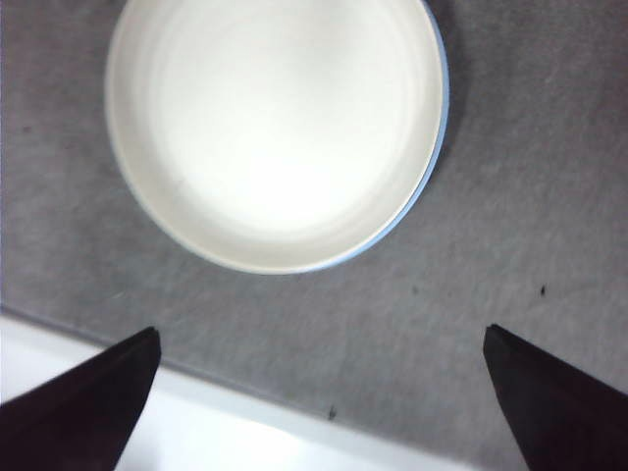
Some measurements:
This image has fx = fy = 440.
How far apart sideways are the gripper tips and the white plate at (276, 129), and in what direction? left 3.0 cm
From the fingertips, how far forward (along the gripper axis) is the white plate at (276, 129)? 19.1 cm
Vertically, in the gripper's view, how far is the white plate at (276, 129) from the jaws' center line? up 3.2 cm
